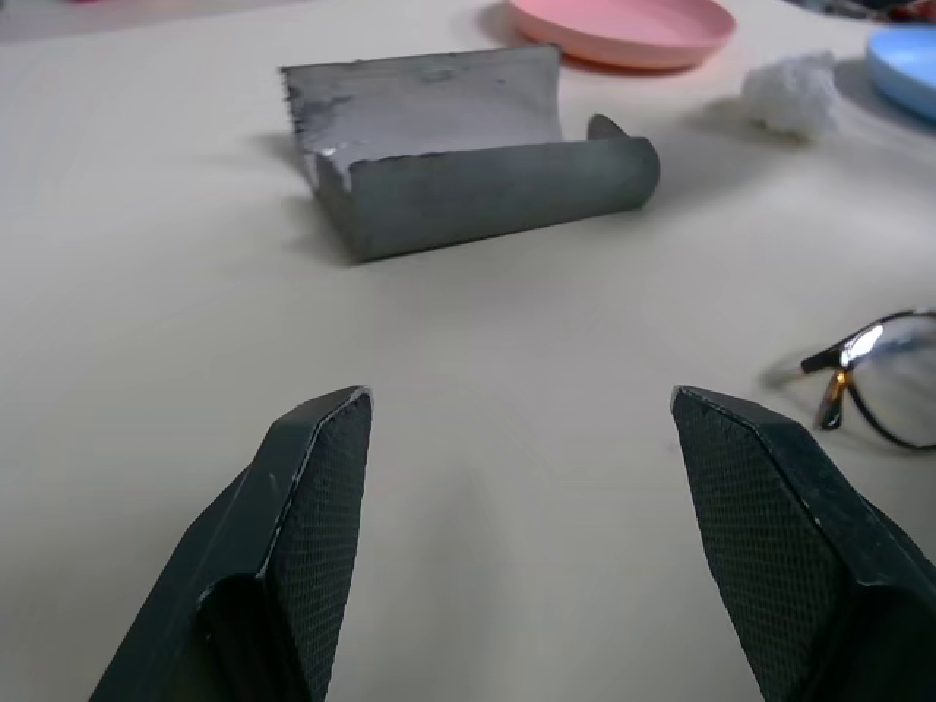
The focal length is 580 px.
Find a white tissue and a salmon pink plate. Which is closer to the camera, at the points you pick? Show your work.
White tissue: pixel (787, 95), depth ≈ 36.2 cm
Salmon pink plate: pixel (699, 22), depth ≈ 48.7 cm
Comparison: 36.2 < 48.7
Closer: white tissue
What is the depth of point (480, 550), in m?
0.155
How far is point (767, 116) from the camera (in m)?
0.374
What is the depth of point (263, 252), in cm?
24.3
